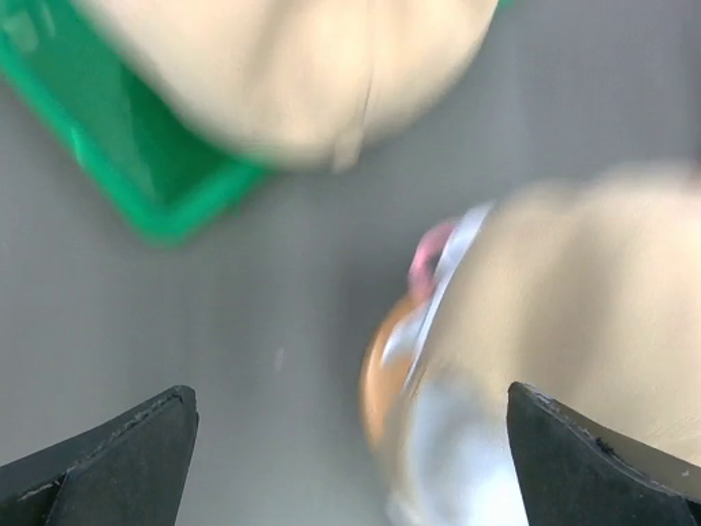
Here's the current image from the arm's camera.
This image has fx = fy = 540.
the green plastic tray at <170, 181> is the destination; in depth from the camera, the plain tan cap at <294, 82> goes farther
If the green plastic tray at <170, 181> were picked up and set down at the plain tan cap at <294, 82>, it would have traveled across the image to the right.
